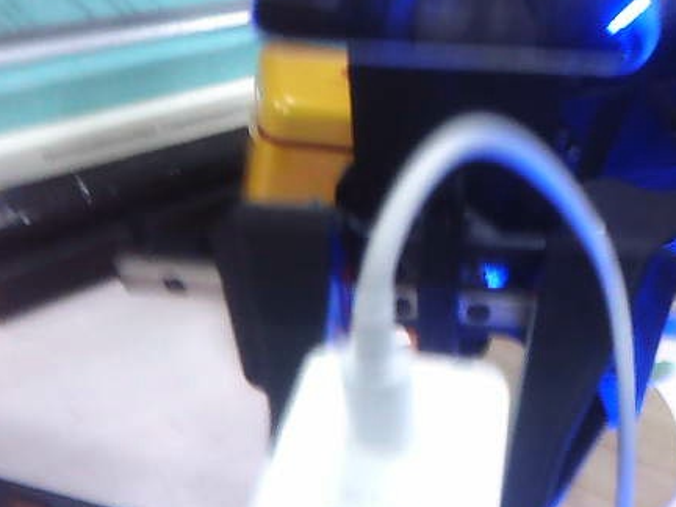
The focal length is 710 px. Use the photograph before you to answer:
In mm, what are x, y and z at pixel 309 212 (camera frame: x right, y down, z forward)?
(-7, -10, 167)

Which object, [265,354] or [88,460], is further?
[88,460]

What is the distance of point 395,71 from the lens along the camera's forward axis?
0.164 m

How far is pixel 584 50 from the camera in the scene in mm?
133

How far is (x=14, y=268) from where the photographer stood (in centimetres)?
34.7

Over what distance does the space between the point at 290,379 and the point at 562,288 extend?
2.34 inches

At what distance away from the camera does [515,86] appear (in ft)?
0.536

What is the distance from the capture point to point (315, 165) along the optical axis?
324 millimetres

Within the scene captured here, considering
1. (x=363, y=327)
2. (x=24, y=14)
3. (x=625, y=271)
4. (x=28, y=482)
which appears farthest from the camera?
(x=24, y=14)

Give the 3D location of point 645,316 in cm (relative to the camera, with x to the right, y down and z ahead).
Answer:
(6.8, 1.4, 15.2)

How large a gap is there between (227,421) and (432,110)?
0.715 ft

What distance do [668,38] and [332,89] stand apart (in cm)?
15.3

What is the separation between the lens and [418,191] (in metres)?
0.092

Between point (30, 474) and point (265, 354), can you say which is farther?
point (30, 474)

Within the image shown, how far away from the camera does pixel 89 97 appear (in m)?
0.367

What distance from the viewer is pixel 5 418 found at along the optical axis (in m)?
0.323

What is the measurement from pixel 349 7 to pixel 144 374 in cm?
25.9

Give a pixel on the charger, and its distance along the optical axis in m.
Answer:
[381,503], 0.094 m
